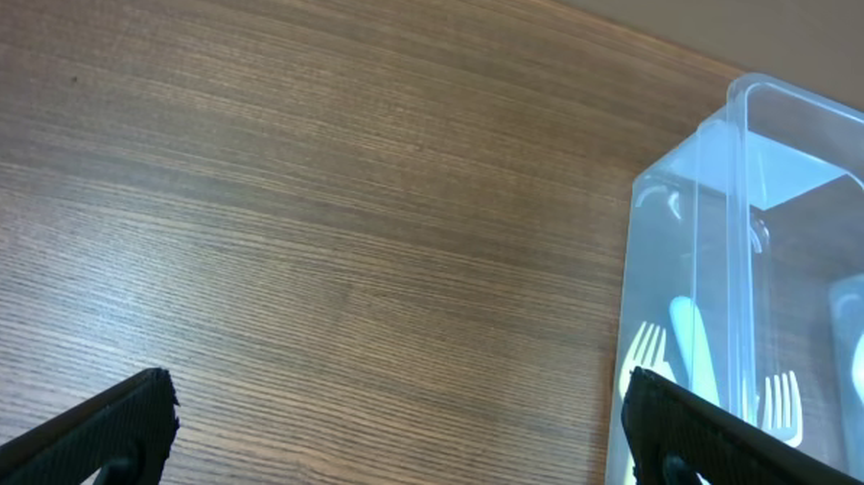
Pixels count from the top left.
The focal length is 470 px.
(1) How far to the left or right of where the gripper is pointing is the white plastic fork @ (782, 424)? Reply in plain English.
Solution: For the white plastic fork @ (782, 424): 9.3 inches right.
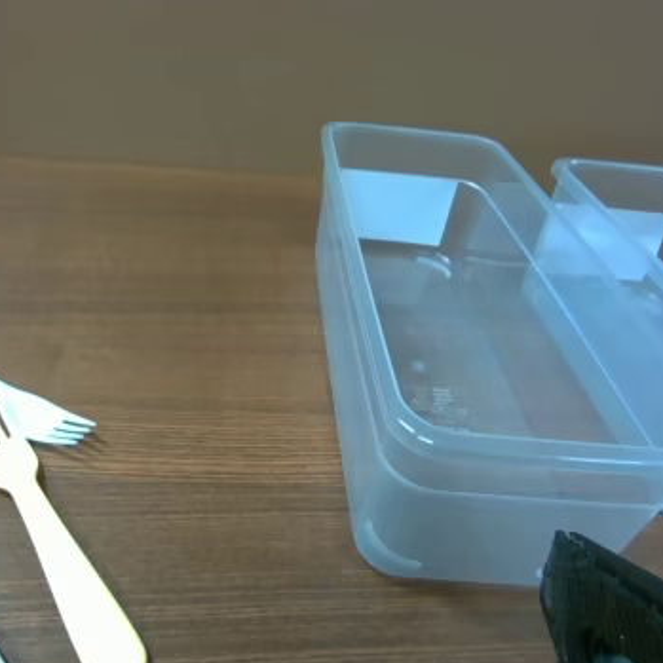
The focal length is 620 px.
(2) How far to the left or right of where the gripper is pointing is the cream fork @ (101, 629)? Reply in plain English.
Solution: For the cream fork @ (101, 629): 2.3 inches left.
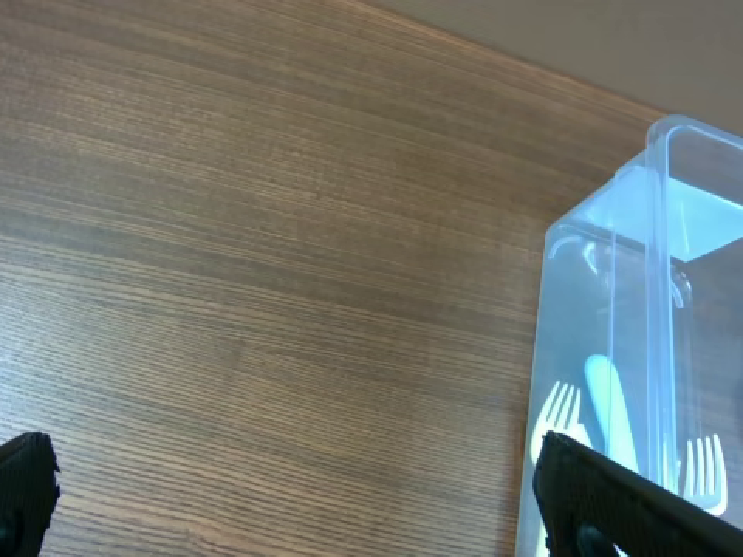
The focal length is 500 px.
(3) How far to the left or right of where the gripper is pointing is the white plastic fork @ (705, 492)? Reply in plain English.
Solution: For the white plastic fork @ (705, 492): 9.3 inches right.
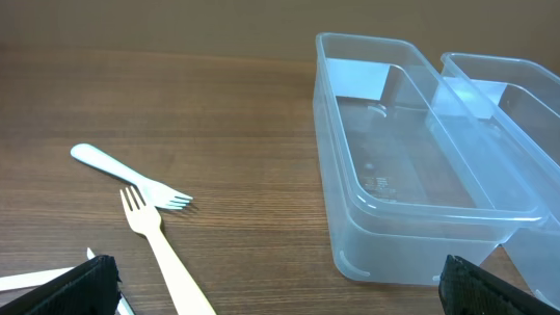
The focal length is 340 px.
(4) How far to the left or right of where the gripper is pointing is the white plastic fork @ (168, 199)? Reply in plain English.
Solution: For the white plastic fork @ (168, 199): 4.2 inches left.
